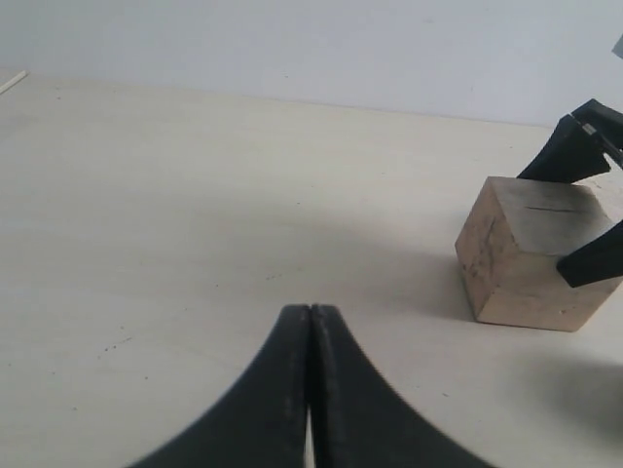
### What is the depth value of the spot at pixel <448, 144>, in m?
0.595 meters

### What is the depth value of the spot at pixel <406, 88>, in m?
0.644 meters

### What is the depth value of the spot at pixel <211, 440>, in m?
0.063 meters

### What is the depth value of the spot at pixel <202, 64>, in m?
0.645 meters

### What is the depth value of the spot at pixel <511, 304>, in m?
0.335 meters

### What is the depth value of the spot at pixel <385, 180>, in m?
0.509 meters

